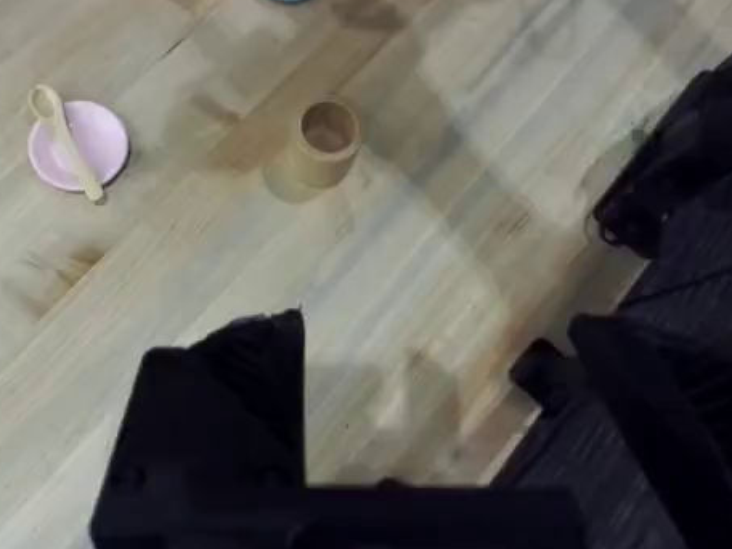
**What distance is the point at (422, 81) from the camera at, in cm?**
55.3 centimetres

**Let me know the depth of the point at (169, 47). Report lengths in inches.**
20.0 inches

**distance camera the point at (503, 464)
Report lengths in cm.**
49.3 centimetres

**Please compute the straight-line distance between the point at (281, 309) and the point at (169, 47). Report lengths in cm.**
25.5 centimetres

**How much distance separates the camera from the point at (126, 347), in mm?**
446 millimetres

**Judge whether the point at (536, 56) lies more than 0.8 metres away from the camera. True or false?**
false

